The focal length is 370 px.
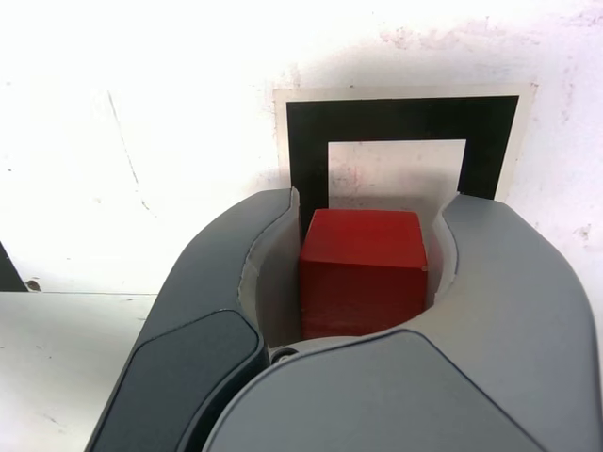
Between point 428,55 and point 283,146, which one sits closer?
point 428,55

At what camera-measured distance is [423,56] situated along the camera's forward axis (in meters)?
0.15

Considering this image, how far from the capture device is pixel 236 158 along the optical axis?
0.17 meters

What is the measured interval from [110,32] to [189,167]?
0.208ft

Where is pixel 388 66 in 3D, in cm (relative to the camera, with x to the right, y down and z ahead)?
(3.7, -6.6, 15.0)

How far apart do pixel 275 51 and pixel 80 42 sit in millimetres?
83

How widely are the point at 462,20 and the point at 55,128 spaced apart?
184 mm

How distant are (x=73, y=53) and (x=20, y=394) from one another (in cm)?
27.2

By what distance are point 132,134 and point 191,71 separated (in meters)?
0.04

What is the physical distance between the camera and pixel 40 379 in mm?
274

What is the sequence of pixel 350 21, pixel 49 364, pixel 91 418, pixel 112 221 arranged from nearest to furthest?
pixel 350 21 < pixel 112 221 < pixel 49 364 < pixel 91 418

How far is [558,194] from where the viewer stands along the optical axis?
17.2 cm

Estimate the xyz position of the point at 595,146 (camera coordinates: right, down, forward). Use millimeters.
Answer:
(131, -35, 160)

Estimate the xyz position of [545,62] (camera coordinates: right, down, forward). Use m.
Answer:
(0.098, -0.065, 0.145)

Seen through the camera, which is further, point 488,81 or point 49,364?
point 49,364

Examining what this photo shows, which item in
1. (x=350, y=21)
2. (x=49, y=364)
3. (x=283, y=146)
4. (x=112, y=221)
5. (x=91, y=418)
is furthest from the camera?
(x=91, y=418)

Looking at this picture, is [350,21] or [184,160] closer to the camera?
[350,21]

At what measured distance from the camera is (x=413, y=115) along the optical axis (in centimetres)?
15.9

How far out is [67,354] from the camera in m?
0.26

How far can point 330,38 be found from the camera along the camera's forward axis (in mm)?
146

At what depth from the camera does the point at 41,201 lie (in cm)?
19.4

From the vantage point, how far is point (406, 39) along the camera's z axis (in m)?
0.14

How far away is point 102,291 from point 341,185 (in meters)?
0.16
